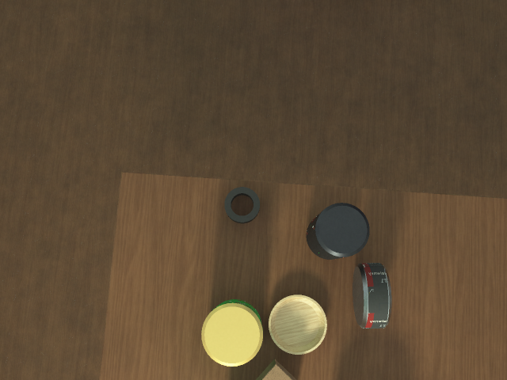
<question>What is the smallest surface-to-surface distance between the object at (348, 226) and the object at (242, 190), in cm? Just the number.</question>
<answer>7.3</answer>
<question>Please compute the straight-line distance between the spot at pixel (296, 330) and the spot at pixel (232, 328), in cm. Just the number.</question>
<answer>13.7</answer>
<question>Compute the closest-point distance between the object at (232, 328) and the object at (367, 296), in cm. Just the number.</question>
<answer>12.7</answer>
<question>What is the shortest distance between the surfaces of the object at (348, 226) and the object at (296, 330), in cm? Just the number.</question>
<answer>5.7</answer>
